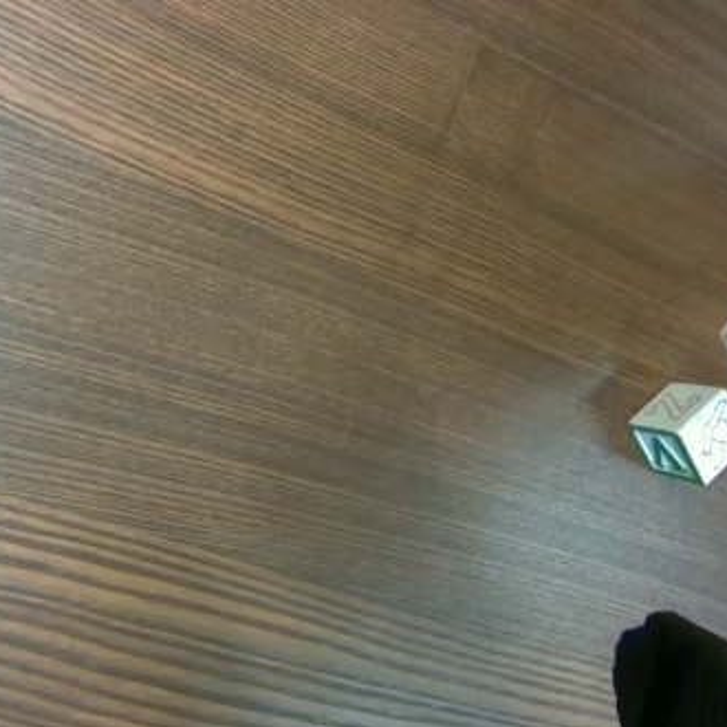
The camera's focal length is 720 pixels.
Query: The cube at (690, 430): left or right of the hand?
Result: right
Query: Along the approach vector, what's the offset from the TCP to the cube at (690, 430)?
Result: 18.3 centimeters
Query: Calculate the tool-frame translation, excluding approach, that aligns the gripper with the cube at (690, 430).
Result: right: 16.3 centimeters / down: 6.7 centimeters
